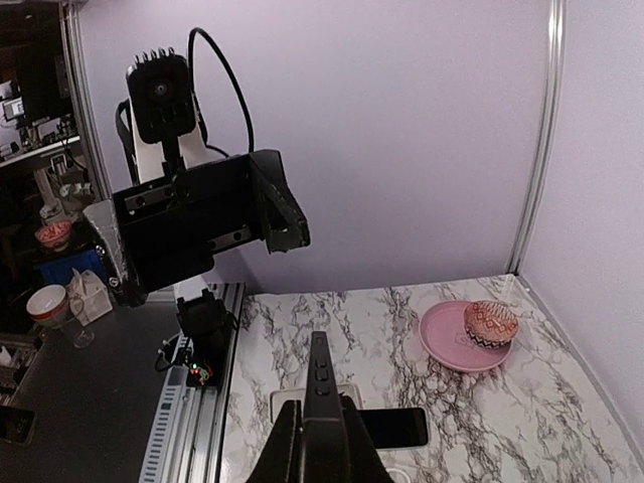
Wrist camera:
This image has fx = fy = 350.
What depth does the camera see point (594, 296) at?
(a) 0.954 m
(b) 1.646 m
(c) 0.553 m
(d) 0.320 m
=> c
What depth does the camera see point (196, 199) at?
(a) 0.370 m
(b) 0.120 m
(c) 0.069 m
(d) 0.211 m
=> d
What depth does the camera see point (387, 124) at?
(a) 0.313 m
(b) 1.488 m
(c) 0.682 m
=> c
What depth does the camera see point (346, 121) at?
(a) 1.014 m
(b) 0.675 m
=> b
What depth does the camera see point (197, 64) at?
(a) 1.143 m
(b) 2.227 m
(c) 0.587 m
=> c
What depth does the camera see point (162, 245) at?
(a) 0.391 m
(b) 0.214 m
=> b
